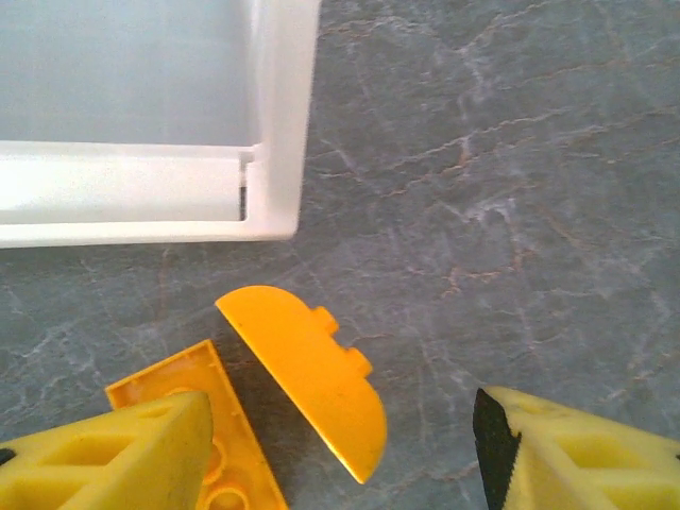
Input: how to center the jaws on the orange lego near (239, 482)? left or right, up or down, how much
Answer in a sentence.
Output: For a straight-on approach to the orange lego near (239, 482), shift the end effector 3.0 centimeters left and 4.3 centimeters down.
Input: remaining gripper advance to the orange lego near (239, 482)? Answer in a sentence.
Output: In the gripper's forward direction, the gap from the tips to the orange lego near (239, 482) measures 1.2 centimeters.
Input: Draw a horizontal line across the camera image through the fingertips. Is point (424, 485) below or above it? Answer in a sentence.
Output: Point (424, 485) appears below the fingertips in the camera image.
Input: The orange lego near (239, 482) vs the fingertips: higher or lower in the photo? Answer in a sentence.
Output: The orange lego near (239, 482) is lower in the photo.
